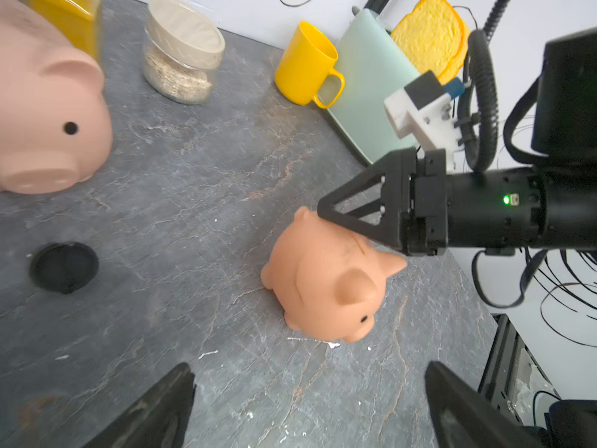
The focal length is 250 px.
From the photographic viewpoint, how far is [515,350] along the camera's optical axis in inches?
19.18

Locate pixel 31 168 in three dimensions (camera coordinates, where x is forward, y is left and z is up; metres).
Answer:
(0.156, 0.159, 0.031)

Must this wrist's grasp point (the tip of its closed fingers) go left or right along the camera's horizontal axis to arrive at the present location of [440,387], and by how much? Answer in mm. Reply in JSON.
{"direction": "right", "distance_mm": 44}

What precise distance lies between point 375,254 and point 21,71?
9.54 inches

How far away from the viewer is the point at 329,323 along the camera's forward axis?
19.4 centimetres

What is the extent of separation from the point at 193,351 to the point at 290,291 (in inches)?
3.57

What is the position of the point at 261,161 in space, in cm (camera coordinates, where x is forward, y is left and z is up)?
(35.8, 5.1, 8.3)

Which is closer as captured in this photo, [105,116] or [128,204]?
[105,116]

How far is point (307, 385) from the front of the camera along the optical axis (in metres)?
0.242

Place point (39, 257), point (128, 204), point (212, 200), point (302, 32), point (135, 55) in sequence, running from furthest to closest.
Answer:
point (302, 32)
point (135, 55)
point (212, 200)
point (128, 204)
point (39, 257)

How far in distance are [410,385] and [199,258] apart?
0.293 m

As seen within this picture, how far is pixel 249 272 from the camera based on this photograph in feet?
0.874

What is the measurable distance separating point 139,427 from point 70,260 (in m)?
0.180

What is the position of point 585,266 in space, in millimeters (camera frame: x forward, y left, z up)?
(442, -536, -74)

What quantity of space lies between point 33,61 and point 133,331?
16.9cm

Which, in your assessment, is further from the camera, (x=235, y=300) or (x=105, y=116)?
(x=235, y=300)

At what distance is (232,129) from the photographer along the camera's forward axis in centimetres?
35.6

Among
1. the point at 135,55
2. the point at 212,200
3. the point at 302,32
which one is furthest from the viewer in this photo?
the point at 302,32

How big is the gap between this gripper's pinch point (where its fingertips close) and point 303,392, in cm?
17.4

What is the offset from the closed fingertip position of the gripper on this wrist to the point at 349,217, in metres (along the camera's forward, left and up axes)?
(0.107, -0.037, 0.056)

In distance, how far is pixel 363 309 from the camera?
0.189m

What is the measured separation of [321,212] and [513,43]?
0.548 meters

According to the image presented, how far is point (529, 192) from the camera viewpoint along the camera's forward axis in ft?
0.523

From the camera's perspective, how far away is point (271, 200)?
332 mm

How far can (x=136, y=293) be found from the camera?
20.6 cm

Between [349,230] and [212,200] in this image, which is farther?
[212,200]

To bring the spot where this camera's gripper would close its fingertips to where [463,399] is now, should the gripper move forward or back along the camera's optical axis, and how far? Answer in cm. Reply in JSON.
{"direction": "back", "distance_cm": 2.4}
